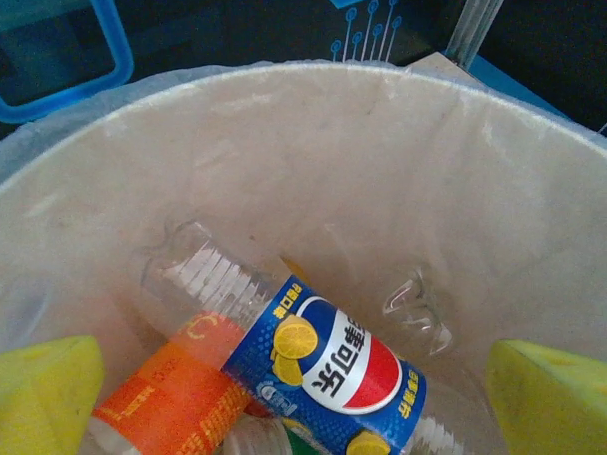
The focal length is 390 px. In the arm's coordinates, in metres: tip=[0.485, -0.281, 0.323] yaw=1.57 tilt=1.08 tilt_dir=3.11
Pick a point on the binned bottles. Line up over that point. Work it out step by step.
Binned bottles: pixel (332, 359)
Where the gripper would land: (281, 408)
Gap right in the image ≈ 0.020 m
Gap up in the image ≈ 0.017 m
Image right, in the arm's axes = (cos(yaw), sin(yaw)) = (cos(1.57), sin(1.57)) = (0.001, 1.000)
Image up, in the arm's axes = (-sin(yaw), cos(yaw)) = (-1.000, 0.001)
Move = gap right · image right + gap up · image up = 0.020 · (0.001, 1.000) + 0.017 · (-1.000, 0.001) = (-0.017, 0.020) m
Goal = tip + move = (0.485, -0.281) + (-0.017, 0.020) = (0.468, -0.261) m
Length of the move = √((-0.017)² + 0.020²) = 0.026 m
Lined up before moving (within 0.02 m)? 0.026 ≥ 0.02, so no
